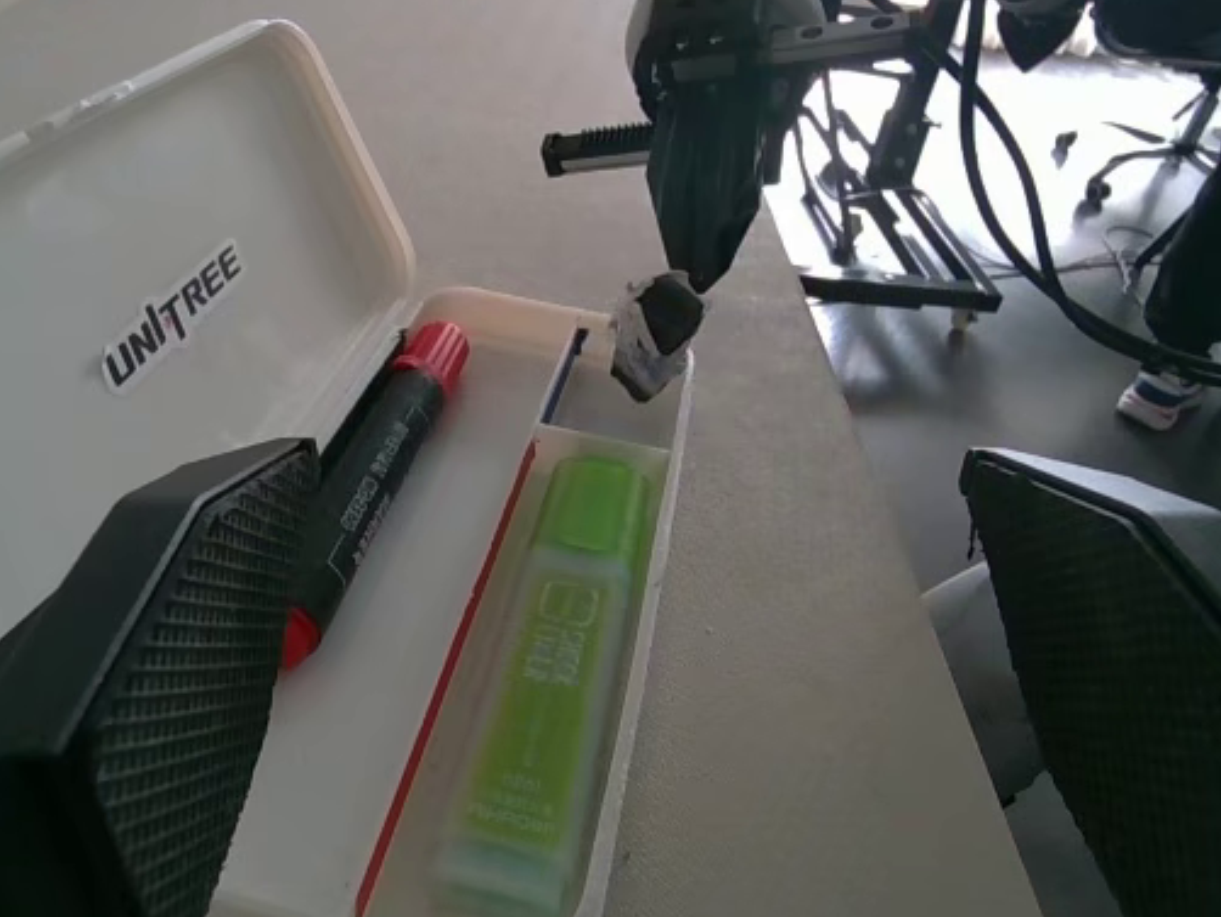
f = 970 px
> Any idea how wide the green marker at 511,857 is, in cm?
2.2
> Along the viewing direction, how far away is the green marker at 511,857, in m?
0.170
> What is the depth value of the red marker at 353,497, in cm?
22.1
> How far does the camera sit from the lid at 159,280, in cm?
21.0
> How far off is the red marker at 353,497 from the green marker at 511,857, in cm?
8.8
